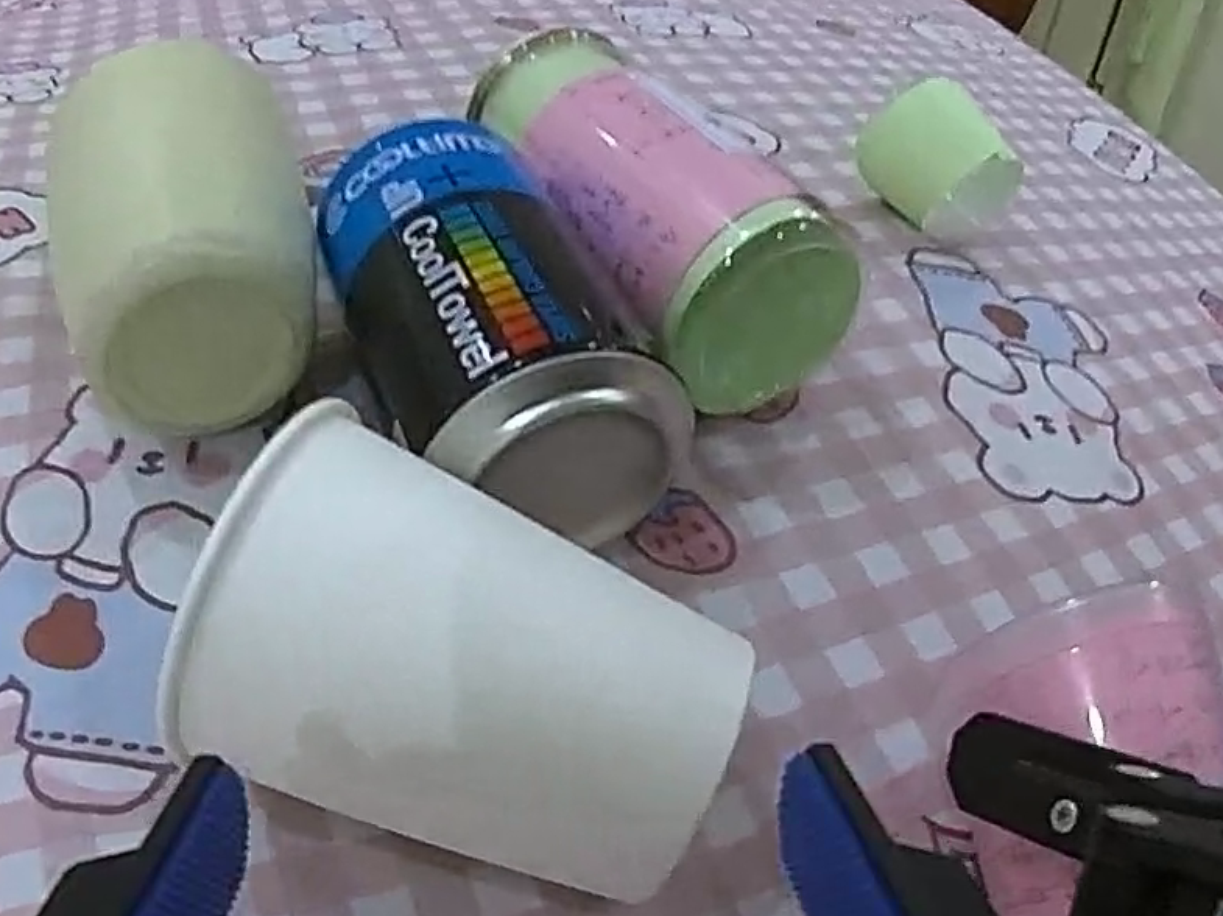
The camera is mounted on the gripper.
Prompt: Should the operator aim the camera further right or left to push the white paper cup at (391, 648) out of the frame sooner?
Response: Right

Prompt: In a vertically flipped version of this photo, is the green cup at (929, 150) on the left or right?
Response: Right

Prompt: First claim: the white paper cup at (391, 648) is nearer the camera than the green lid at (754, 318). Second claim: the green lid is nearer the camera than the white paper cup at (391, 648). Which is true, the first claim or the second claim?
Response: The first claim

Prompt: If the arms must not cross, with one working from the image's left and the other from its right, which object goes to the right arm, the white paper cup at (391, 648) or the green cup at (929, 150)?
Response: The green cup

